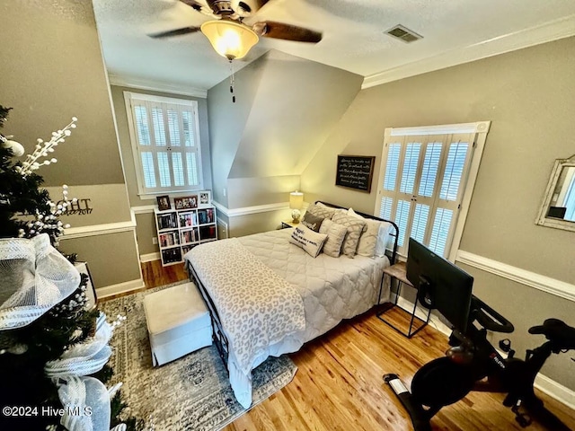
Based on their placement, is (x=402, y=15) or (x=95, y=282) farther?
(x=95, y=282)

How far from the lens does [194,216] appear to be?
379cm

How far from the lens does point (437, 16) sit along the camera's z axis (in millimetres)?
1491

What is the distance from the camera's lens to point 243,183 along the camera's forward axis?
3680mm

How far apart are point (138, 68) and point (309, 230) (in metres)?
2.72

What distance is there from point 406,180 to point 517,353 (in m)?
1.77

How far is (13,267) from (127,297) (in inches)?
98.0

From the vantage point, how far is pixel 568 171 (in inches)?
62.7

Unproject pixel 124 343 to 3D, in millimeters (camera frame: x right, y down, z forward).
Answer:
(-1507, 1183, 2115)

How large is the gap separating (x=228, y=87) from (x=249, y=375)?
10.1ft

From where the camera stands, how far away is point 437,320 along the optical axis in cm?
244

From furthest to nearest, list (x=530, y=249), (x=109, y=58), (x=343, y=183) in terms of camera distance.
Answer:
(x=343, y=183) → (x=109, y=58) → (x=530, y=249)

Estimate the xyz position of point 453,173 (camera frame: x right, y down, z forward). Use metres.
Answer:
(1.55, -0.39, 2.14)

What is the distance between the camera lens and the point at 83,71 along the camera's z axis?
5.66ft

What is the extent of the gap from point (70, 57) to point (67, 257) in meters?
1.54

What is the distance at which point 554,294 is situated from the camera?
5.55ft

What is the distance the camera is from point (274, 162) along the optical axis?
144 inches

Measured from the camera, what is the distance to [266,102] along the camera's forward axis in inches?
102

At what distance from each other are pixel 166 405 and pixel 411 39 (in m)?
3.31

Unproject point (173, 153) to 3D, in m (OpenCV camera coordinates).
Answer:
(-1.79, -0.99, 3.61)

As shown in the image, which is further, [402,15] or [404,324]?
[404,324]

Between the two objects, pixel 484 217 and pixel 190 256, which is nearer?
pixel 484 217

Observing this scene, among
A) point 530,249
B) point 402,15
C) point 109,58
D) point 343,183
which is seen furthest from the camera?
point 343,183
